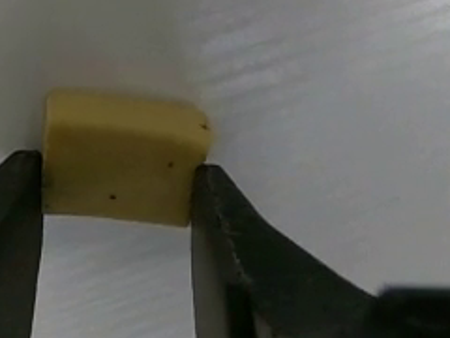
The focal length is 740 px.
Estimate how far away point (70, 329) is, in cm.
18.0
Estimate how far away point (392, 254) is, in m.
0.179
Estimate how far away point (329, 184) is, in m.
0.167
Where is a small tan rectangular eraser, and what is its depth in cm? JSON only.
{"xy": [122, 156], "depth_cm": 14.1}
